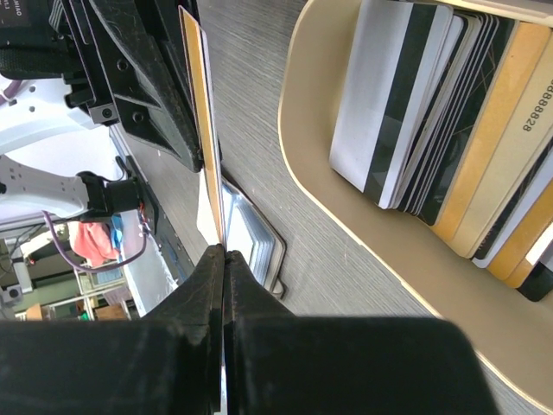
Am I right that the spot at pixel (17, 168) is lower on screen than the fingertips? No.
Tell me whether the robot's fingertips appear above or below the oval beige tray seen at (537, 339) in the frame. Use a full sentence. The robot's fingertips appear above the oval beige tray seen at (537, 339) in the frame.
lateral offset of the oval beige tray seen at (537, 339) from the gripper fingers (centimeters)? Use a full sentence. In the left-right direction, the oval beige tray seen at (537, 339) is displaced from the claw by 11.0 centimeters right.
